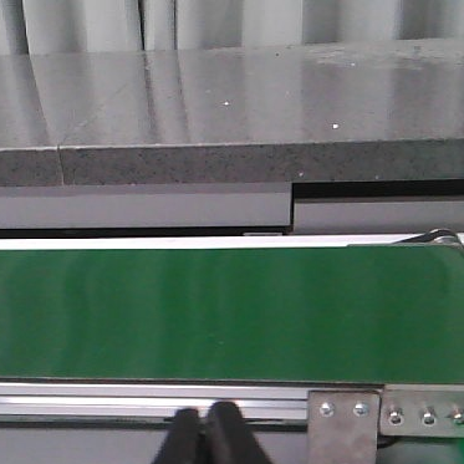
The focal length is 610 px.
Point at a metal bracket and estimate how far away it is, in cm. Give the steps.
Position in the image: (342, 417)
Opposite edges: (309, 444), (376, 444)
Span in the image = 376 - 309 = 67 px
Real span ~ 3.2 cm
Distance = focal length * real span / span in the image = 610 * 3.2 / 67 = 29.1 cm
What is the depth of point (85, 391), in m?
0.31
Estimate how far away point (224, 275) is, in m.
0.40
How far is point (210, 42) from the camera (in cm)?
117.7
